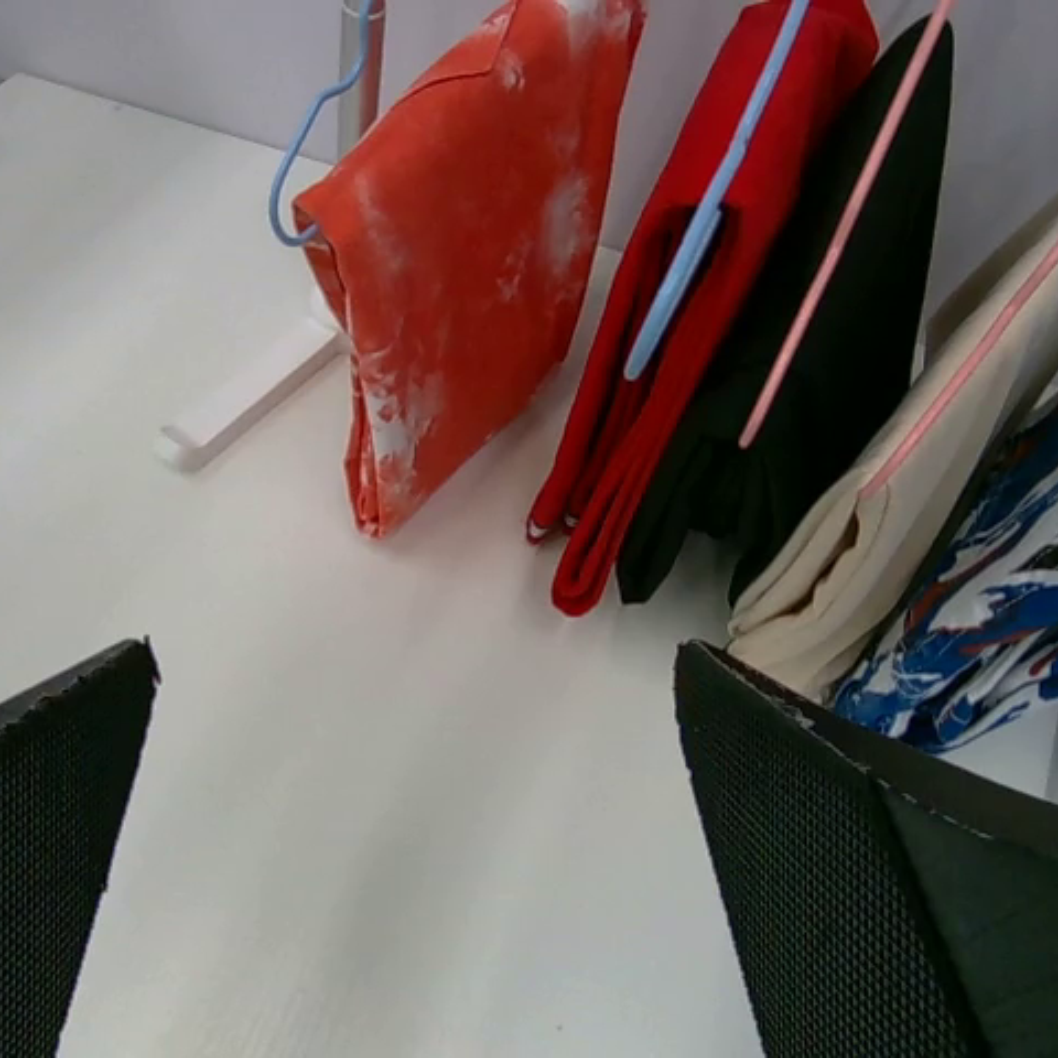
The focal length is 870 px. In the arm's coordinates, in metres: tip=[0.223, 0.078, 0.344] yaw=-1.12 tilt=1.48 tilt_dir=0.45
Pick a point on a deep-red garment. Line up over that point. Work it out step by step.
Deep-red garment: at (810, 100)
Going straight down, the gripper lands at: (409, 966)
Gap right in the picture ≈ 0.170 m
Gap up in the picture ≈ 0.300 m
Picture right, in the arm's axes = (cos(yaw), sin(yaw)) = (cos(-1.12), sin(-1.12)) = (0.436, -0.900)
Picture up, in the arm's axes = (-sin(yaw), cos(yaw)) = (0.900, 0.436)
Move = gap right · picture right + gap up · picture up = 0.170 · (0.436, -0.900) + 0.300 · (0.900, 0.436) = (0.344, -0.022) m
New position = tip + move = (0.223, 0.078) + (0.344, -0.022) = (0.567, 0.056) m
Distance to move = √(0.344² + (-0.022)²) = 0.345 m
Already lined up (within 0.02 m)? 0.345 ≥ 0.02, so no
